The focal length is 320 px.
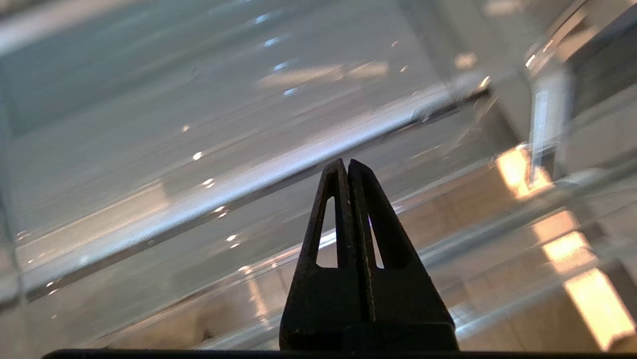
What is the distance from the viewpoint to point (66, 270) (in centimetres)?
30.7

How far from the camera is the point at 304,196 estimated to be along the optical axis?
30.6 centimetres

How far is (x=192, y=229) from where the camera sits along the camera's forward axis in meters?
0.316

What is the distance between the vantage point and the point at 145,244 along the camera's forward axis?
1.035 ft

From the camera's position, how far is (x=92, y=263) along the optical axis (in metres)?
0.314

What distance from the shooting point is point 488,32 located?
260 millimetres
